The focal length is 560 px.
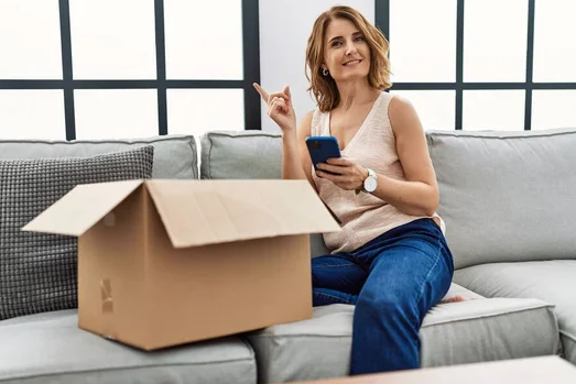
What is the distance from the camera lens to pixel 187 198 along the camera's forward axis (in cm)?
93

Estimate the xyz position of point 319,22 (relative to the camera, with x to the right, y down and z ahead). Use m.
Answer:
(0.10, -0.51, 1.67)

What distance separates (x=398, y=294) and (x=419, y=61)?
162cm

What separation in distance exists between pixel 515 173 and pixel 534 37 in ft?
3.48

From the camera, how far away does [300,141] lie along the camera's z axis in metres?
1.73

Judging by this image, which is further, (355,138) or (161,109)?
(161,109)

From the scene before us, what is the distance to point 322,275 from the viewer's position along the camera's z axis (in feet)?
4.68

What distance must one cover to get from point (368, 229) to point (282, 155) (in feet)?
1.23

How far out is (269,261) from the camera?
3.51ft

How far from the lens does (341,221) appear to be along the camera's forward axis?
1563 millimetres

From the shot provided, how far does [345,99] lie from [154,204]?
926 mm

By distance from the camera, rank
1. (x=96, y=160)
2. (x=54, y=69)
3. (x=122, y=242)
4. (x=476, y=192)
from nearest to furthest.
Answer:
(x=122, y=242)
(x=96, y=160)
(x=476, y=192)
(x=54, y=69)

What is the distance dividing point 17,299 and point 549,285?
1.34 m

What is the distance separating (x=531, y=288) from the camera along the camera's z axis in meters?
1.49

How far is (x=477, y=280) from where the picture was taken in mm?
1680

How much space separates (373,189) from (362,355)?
0.46 m

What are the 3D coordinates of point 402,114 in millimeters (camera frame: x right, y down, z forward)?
(315, -212, 1529)

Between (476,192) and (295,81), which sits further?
(295,81)

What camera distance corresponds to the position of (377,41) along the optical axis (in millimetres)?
1630

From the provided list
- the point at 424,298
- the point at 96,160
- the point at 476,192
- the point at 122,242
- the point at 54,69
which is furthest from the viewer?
the point at 54,69

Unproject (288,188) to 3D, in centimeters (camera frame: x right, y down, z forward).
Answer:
(0, -1, 109)

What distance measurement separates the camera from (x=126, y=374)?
98 cm

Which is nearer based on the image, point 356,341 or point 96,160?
point 356,341
